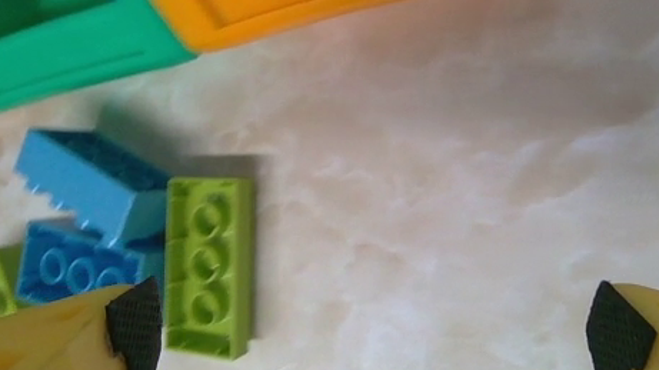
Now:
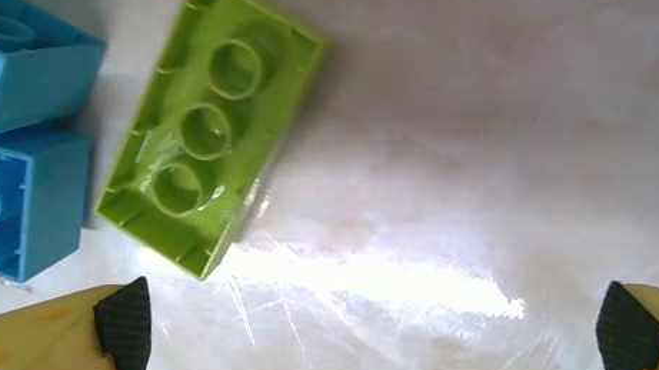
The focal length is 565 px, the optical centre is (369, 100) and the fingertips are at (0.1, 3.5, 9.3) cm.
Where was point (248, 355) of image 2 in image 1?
out of view
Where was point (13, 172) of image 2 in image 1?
[132, 265]
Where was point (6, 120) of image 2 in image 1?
[132, 232]
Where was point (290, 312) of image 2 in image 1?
out of view
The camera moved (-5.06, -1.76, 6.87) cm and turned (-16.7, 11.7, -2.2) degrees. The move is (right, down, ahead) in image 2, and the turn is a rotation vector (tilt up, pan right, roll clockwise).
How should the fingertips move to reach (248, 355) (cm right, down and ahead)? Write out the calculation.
Same point in image 1: out of view, so can't triangulate
Depth by eye ~ 14.7 cm
Right of the camera = (x - centre x) * depth / focal length = (248 - 369) * 14.7 / 565 = -3.1 cm
Down from the camera = (y - centre y) * depth / focal length = (355 - 100) * 14.7 / 565 = 6.6 cm
From the fingertips = (right, down, depth) - fingertips = (-3.1, 6.6, 14.7) - (0.1, 3.5, 9.3) = (-3.2, 3.1, 5.4) cm
If I closed now, would that point be between the fingertips? no
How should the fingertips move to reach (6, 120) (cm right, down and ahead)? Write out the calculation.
Same point in image 1: (132, 232)
Lens distortion: small
With the camera's turn undone = (132, 232) rotated by (16.7, -11.7, 2.2) degrees = (-13, 58)
Parallax in y = 58 - 120 = -62 px
Pixels from centre = 58 - 100 = -42 px
Depth = (focal length * move down - pixels from centre * move ahead) / parallax = (565 * (-1.76) - (-42) * 6.87) / (-62) = (-994.4 - (-288.54)) / (-62) = -705.86 / (-62) = 11.4 cm
Right of the camera = (x - centre x) * depth / focal length = (6 - 369) * 11.4 / 565 = -7.3 cm
Down from the camera = (y - centre y) * depth / focal length = (120 - 100) * 11.4 / 565 = 0.4 cm
From the fingertips = (right, down, depth) - fingertips = (-7.3, 0.4, 11.4) - (0.1, 3.5, 9.3) = (-7.4, -3.1, 2.1) cm
If I closed now, would that point be between the fingertips? no
